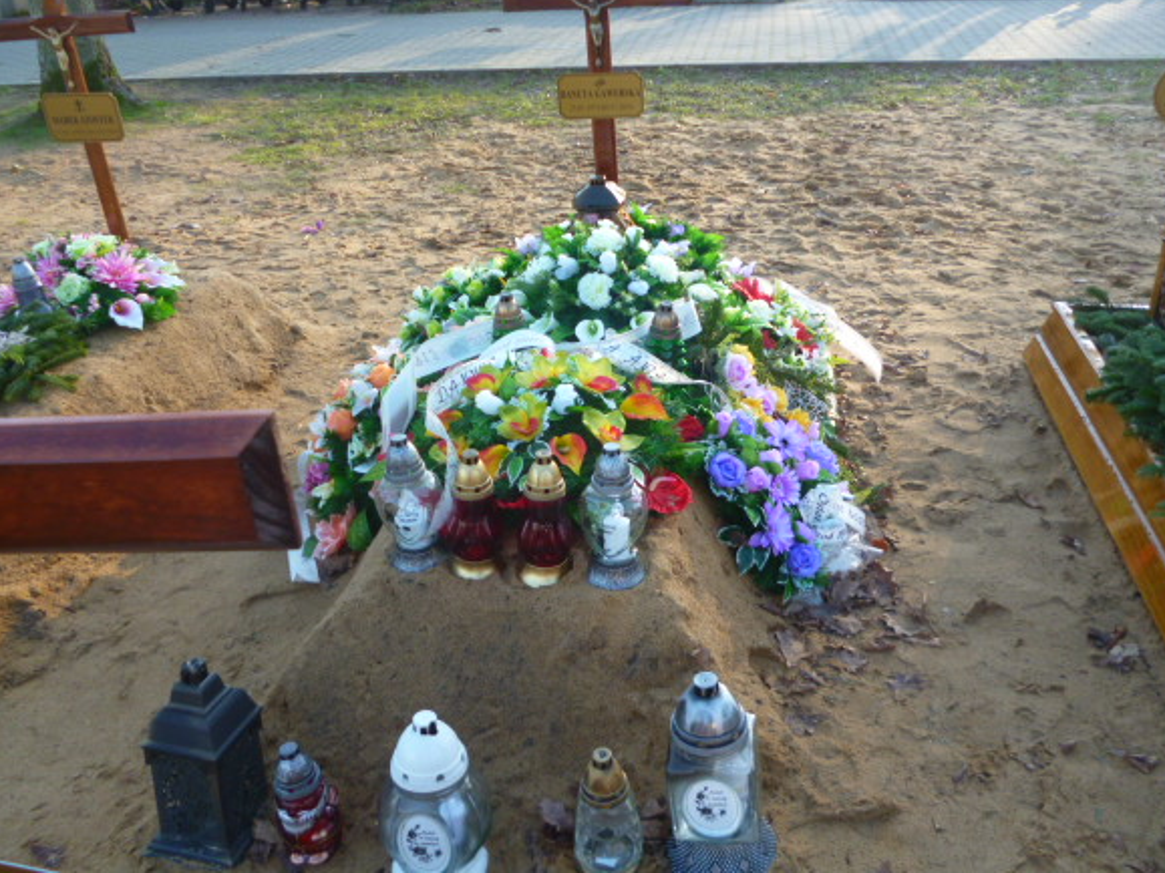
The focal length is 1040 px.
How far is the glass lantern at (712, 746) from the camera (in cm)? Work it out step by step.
Endpoints: (709, 671), (713, 842)
Physical size ≈ 24.2 cm
Apparent size = √((713 − 709)² + (842 − 671)²) = 171 px
Depth = focal length × physical size ÷ apparent size = 1040 × 24.2 ÷ 171 = 147.2 cm
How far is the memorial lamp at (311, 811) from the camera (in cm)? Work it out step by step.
Endpoints: (295, 741), (314, 866)
Physical size ≈ 18.0 cm
Apparent size = √((314 − 295)² + (866 − 741)²) = 126 px
Depth = focal length × physical size ÷ apparent size = 1040 × 18.0 ÷ 126 = 148.6 cm
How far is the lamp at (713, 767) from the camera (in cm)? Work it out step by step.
Endpoints: (705, 670), (713, 843)
Physical size ≈ 24.5 cm
Apparent size = √((713 − 705)² + (843 − 670)²) = 173 px
Depth = focal length × physical size ÷ apparent size = 1040 × 24.5 ÷ 173 = 147.3 cm
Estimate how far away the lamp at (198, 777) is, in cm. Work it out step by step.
Endpoints: (199, 658), (210, 866)
Physical size ≈ 30.2 cm
Apparent size = √((210 − 199)² + (866 − 658)²) = 208 px
Depth = focal length × physical size ÷ apparent size = 1040 × 30.2 ÷ 208 = 151.0 cm
